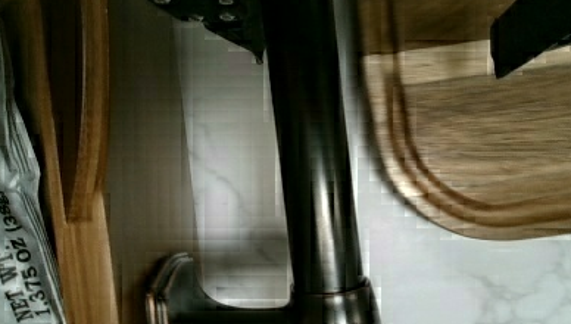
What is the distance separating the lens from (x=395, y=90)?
0.20 m

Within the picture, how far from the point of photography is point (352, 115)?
0.693 ft

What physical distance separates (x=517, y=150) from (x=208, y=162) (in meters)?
0.14

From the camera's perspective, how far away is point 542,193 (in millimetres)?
201

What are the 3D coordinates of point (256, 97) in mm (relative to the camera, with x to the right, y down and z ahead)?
(-13, -30, 211)

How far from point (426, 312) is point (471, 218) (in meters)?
0.05

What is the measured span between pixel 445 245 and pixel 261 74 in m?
0.12

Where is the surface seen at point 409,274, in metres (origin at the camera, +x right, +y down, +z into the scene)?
(0.058, 0.053, 0.214)

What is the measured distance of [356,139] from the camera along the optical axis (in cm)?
21.1

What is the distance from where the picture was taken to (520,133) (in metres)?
0.20

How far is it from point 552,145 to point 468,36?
61 mm

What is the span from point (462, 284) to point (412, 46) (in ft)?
0.37

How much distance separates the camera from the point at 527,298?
0.707ft

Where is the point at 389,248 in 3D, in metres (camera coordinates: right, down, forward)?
(0.049, 0.040, 0.214)

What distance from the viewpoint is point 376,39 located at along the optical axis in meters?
0.20

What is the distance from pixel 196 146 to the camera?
0.692 feet

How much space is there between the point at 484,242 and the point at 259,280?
10.7 cm

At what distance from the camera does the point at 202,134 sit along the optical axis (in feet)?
0.69
